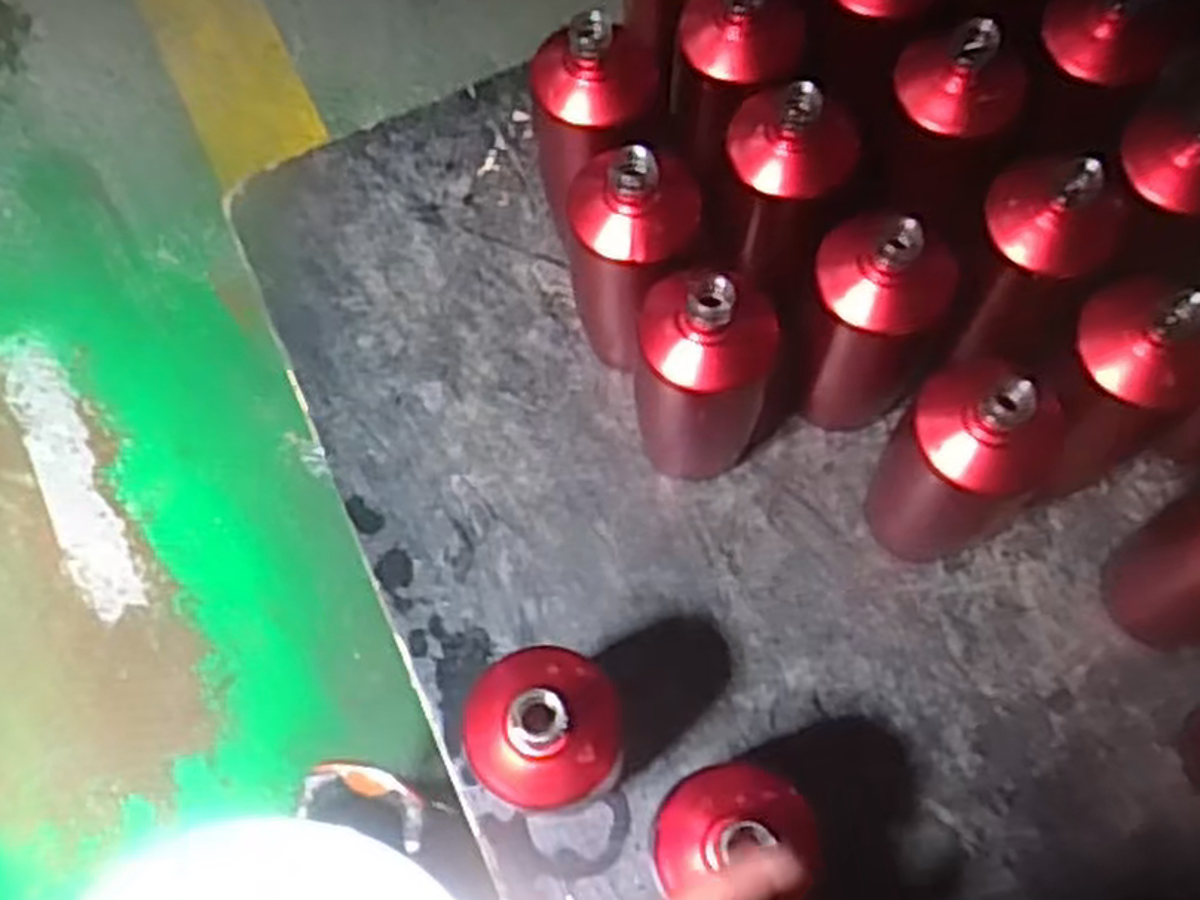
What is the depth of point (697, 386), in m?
0.643
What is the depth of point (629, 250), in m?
0.677
